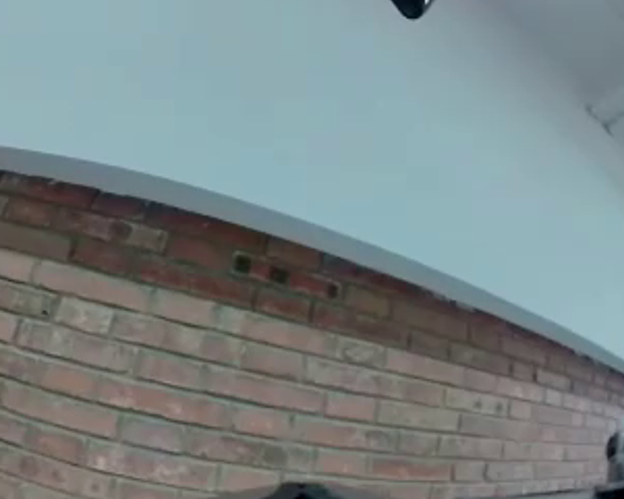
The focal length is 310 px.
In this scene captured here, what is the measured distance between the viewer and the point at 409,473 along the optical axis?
55.5cm

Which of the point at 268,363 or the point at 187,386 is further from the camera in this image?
the point at 268,363

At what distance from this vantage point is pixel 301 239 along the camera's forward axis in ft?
1.958

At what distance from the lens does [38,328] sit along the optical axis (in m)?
0.448

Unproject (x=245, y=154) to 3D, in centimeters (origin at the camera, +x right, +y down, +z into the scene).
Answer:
(-11.1, -16.6, 54.1)

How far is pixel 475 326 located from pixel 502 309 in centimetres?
10.1

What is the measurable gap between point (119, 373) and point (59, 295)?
19.0 cm

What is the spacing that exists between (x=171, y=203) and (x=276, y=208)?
0.662ft

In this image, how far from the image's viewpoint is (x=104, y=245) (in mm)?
544

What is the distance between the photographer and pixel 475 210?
0.695 metres

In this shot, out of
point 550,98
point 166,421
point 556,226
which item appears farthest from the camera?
point 550,98

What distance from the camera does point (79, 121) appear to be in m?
0.471

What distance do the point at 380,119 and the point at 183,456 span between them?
0.787m

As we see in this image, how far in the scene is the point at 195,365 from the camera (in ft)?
1.688

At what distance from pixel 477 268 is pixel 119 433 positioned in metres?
0.775

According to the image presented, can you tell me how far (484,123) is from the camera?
85.7 centimetres

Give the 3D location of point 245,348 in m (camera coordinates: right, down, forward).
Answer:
(-0.125, 0.183, 0.555)

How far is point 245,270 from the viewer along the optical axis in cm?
61.3

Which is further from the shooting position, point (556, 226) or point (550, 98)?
point (550, 98)

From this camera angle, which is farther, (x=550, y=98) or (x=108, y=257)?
(x=550, y=98)

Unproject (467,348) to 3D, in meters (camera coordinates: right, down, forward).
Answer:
(0.400, 0.238, 0.723)

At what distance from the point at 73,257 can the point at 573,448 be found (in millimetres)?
1533

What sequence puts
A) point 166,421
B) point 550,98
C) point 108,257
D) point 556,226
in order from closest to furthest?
point 166,421
point 108,257
point 556,226
point 550,98
